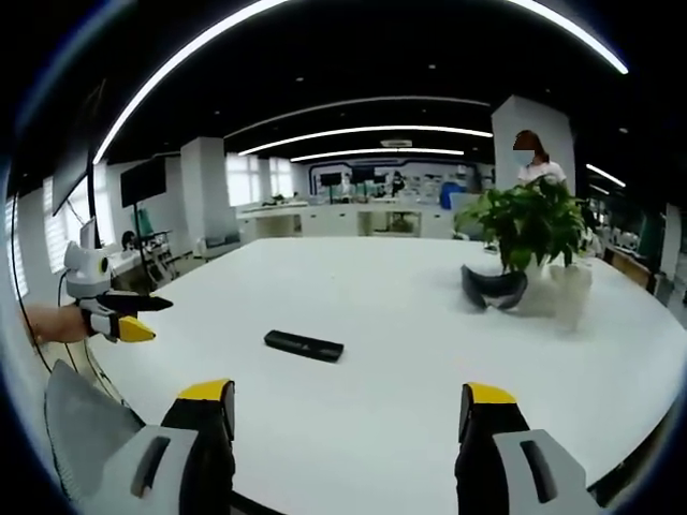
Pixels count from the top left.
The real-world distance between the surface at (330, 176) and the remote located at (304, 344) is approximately 14.5 feet.
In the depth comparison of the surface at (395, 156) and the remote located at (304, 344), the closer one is the remote located at (304, 344).
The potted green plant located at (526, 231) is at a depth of 1.2 feet.
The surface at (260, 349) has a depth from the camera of 1.3 feet.
